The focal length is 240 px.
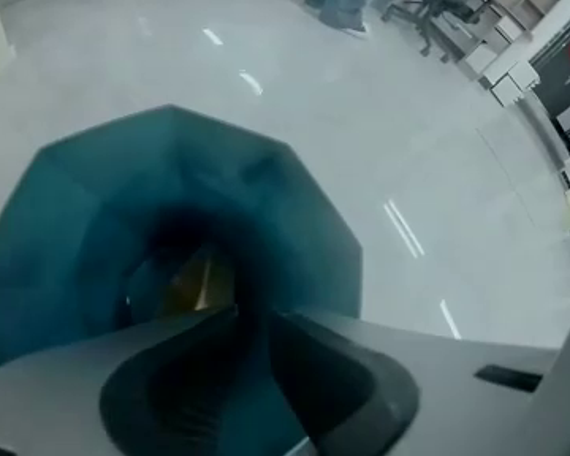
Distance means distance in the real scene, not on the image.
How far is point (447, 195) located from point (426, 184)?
11.7 cm

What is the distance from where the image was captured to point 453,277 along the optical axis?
2.167ft

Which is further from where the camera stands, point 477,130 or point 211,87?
point 477,130

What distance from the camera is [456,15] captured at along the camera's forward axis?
109.2 cm

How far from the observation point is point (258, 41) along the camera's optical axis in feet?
2.16

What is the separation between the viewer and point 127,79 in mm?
430

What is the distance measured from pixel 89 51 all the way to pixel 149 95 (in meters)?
0.26

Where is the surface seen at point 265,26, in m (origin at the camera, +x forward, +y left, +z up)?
(0.708, 0.060, 0.767)

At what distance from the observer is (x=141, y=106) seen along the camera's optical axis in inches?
16.96

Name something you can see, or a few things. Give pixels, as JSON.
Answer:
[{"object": "container", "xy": [195, 281]}, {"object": "teal trash bin", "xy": [68, 238]}]

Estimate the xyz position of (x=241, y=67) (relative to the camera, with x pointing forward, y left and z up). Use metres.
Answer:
(0.585, 0.121, 0.466)

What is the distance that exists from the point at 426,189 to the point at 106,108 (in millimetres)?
941

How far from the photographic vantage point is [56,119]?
0.34 m

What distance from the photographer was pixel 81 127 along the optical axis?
36.2cm

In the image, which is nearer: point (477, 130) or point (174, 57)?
point (174, 57)

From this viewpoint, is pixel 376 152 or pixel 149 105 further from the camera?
pixel 376 152

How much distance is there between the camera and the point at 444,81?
1.29m

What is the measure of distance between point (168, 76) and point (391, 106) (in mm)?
815
